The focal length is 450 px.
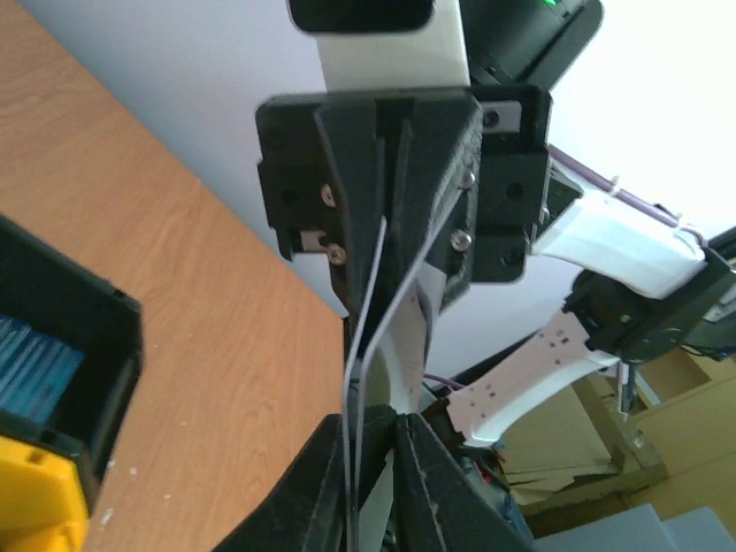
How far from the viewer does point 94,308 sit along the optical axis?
0.984 feet

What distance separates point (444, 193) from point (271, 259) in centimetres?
61.0

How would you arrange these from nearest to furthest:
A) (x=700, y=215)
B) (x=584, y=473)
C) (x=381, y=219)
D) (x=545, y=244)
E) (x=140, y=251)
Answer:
(x=381, y=219)
(x=545, y=244)
(x=140, y=251)
(x=700, y=215)
(x=584, y=473)

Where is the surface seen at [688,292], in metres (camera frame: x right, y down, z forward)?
(0.269, 0.013, 0.370)

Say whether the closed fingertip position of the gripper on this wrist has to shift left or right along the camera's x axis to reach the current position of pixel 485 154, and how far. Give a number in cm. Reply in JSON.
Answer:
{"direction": "right", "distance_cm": 4.2}

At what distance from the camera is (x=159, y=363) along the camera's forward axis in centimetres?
40.2

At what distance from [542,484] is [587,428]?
0.497 m

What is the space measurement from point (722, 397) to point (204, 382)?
367.9cm

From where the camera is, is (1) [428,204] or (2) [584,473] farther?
(2) [584,473]

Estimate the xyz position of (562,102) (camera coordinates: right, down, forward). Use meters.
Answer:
(0.286, -0.251, 0.643)

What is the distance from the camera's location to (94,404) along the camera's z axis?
287 mm

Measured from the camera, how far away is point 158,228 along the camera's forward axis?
0.506 meters

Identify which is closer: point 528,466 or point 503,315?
point 503,315

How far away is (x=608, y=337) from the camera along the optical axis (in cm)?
42.3

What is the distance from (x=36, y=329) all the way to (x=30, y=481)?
4.96 inches

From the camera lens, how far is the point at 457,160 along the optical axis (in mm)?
119

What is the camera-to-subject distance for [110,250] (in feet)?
1.403

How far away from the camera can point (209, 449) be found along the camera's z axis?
39.7cm

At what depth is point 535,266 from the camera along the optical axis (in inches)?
32.12

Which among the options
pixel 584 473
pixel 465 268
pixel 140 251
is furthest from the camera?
pixel 584 473

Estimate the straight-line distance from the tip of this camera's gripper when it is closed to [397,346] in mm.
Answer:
21

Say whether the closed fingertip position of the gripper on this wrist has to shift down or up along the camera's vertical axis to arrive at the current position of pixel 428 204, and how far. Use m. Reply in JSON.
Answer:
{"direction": "up", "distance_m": 0.052}

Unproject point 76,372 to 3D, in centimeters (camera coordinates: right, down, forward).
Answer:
(-19.9, 6.5, 30.7)

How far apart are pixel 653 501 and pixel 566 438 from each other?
2.044 ft

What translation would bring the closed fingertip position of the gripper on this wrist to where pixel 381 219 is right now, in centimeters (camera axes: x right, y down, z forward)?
(0.3, -4.9, 1.2)

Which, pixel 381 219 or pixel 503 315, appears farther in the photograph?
pixel 503 315

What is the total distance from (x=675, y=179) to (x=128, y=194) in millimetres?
799
